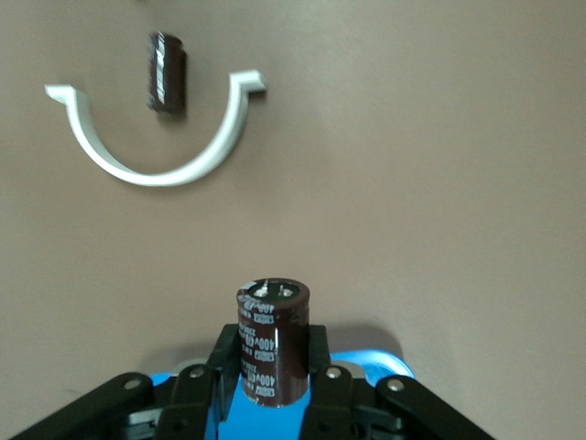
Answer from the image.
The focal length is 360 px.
the dark brown capacitor at (274, 330) width estimate: 2.7 centimeters.
lens-to-dark brown capacitor at (274, 330) distance: 13.6 centimeters.
the dark brown capacitor at (274, 330) → the white curved clamp at (152, 180) length: 23.0 centimeters.
the white curved clamp at (152, 180) depth value: 31.6 centimeters.
the dark brown capacitor at (274, 330) measured length: 5.1 centimeters.
